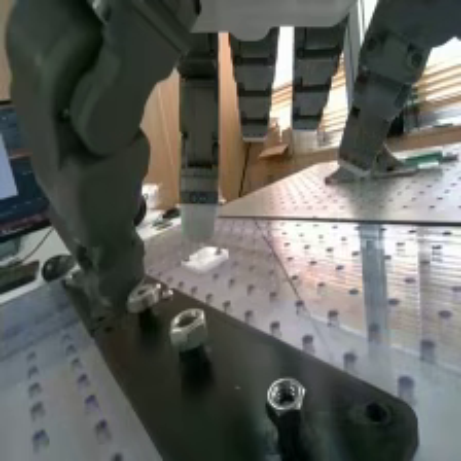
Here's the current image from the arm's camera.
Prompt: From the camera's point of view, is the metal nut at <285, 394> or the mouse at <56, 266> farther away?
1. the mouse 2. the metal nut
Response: 1

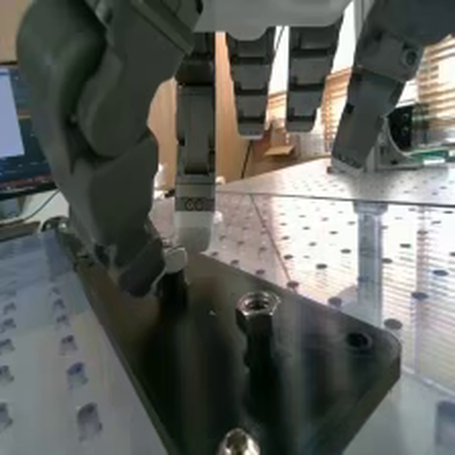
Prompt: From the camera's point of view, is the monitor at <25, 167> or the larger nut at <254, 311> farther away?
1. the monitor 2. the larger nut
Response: 1

